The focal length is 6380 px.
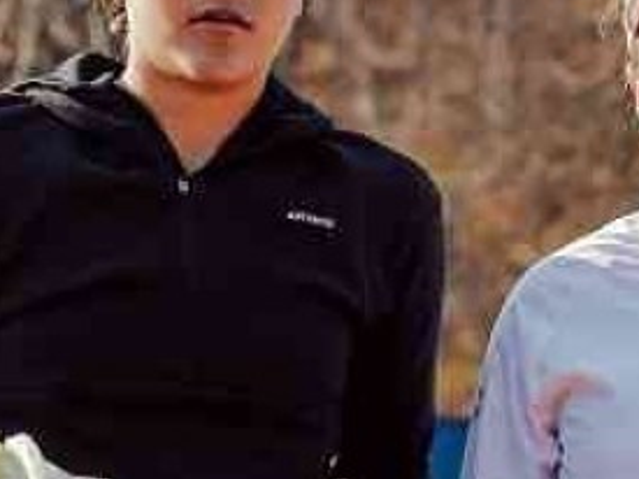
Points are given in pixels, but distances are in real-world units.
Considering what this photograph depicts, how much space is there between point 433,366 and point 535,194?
9.62 metres

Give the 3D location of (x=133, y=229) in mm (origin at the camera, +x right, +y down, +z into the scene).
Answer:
(-191, -11, 6559)

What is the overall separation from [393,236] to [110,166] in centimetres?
47

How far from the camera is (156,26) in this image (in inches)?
263

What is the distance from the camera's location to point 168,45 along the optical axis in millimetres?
6667

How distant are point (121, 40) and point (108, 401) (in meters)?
1.03

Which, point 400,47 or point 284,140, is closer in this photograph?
point 284,140

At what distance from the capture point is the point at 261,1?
6677mm

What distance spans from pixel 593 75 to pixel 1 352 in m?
10.3

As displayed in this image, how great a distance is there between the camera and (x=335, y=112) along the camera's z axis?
16907 millimetres

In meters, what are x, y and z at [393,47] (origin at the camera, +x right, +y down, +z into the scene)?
(0.20, -0.51, 16.97)

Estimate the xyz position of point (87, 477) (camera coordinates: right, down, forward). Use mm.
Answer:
(-229, 234, 6283)

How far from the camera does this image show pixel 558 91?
662 inches

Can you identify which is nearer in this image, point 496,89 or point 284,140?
point 284,140

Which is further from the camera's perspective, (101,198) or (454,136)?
(454,136)

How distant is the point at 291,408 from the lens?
6.58 meters

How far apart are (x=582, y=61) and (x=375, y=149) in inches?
386

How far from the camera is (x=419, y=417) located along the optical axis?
7113 mm

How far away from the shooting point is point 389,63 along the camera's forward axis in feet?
55.3

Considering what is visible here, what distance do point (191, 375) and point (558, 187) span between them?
34.1 feet

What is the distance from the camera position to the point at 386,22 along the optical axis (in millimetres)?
17013
